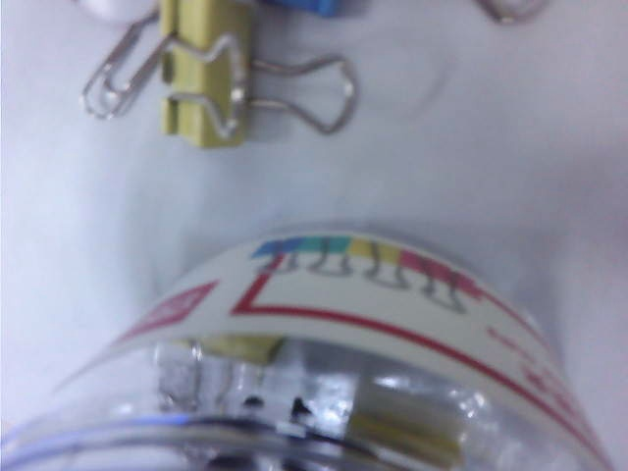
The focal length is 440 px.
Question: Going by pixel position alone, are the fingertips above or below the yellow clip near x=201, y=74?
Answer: In the image, the fingertips are below the yellow clip near x=201, y=74.

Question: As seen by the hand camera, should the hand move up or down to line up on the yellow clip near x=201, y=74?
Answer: Pointing the TCP at the yellow clip near x=201, y=74 means moving it in the image up.

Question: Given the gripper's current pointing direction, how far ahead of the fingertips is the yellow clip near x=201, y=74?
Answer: Only counting the approach direction, the yellow clip near x=201, y=74 is forward of the fingertip plane by 12 mm.

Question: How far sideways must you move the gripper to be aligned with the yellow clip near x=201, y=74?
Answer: The off-center distance of the yellow clip near x=201, y=74 from the gripper centerline is 10 mm left.

